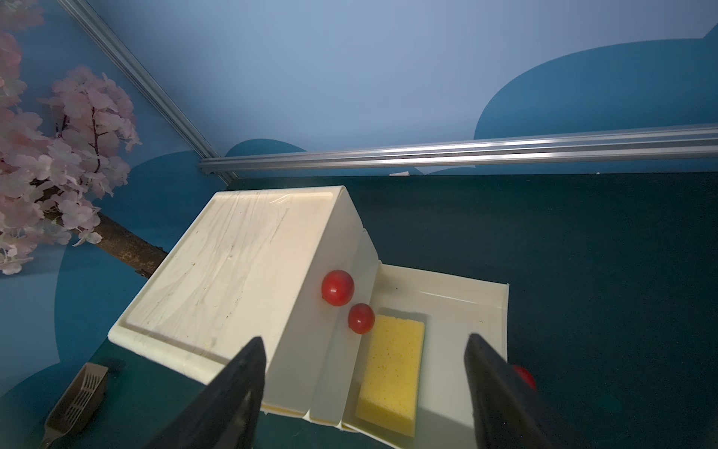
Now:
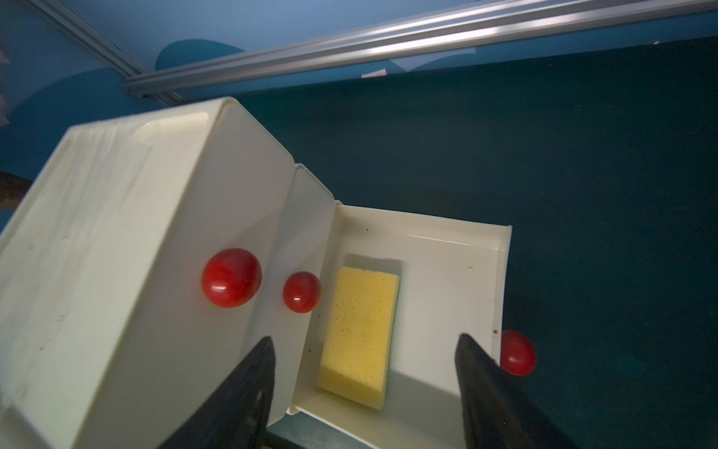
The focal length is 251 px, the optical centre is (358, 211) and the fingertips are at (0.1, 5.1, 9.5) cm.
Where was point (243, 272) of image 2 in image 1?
[346, 284]
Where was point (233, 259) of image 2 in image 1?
[341, 275]
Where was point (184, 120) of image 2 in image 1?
[313, 195]
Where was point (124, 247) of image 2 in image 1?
[280, 261]
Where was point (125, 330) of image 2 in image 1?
[293, 303]
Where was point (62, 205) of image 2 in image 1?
[220, 239]
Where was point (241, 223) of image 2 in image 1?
[340, 257]
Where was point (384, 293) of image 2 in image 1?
[414, 337]
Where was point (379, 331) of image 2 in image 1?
[410, 368]
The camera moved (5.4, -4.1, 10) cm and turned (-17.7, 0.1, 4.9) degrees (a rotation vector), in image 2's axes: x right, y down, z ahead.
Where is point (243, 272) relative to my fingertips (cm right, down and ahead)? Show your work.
Same point in image 1: (346, 284)
Lens distortion: small
Without the rotation = (346, 284) rotated by (17.7, -0.1, -4.9) degrees = (349, 205)
Disparity in x = 349 - 243 = 106 px
Pixels from centre = 349 - 358 = -9 px
Depth = (focal length · move right - pixels from centre · move ahead) / disparity = (251 · 5.4 - (-9) · 10) / 106 = (1355.4 - (-90)) / 106 = 1445.4 / 106 = 13.6 cm
Right of the camera ≈ -6.3 cm
Down from the camera ≈ 3.1 cm
From the fingertips = (right, down, depth) - fingertips = (-6.3, 3.1, 13.6) - (0.1, 5.1, 9.5) = (-6.4, -2.0, 4.1) cm
Would closing now pinch that exact spot? no
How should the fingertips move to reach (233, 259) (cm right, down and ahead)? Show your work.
Same point in image 1: (341, 275)
Lens distortion: small
Without the rotation = (341, 275) rotated by (17.7, -0.1, -4.9) degrees = (343, 197)
Disparity in x = 343 - 233 = 110 px
Pixels from centre = 343 - 358 = -15 px
Depth = (focal length · move right - pixels from centre · move ahead) / disparity = (251 · 5.4 - (-15) · 10) / 110 = (1355.4 - (-150)) / 110 = 1505.4 / 110 = 13.7 cm
Right of the camera ≈ -6.8 cm
Down from the camera ≈ 2.4 cm
From the fingertips = (right, down, depth) - fingertips = (-6.8, 2.4, 13.7) - (0.1, 5.1, 9.5) = (-6.9, -2.7, 4.2) cm
Would closing now pinch that exact spot? no
